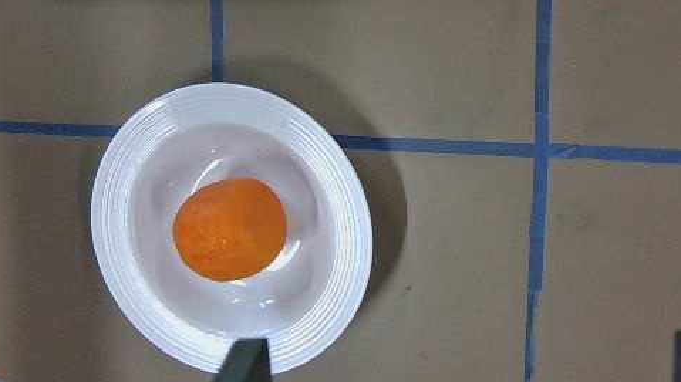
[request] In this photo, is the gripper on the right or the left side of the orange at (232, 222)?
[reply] Right
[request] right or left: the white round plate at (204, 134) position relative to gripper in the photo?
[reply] Left
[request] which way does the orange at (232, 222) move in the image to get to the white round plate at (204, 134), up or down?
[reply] Up
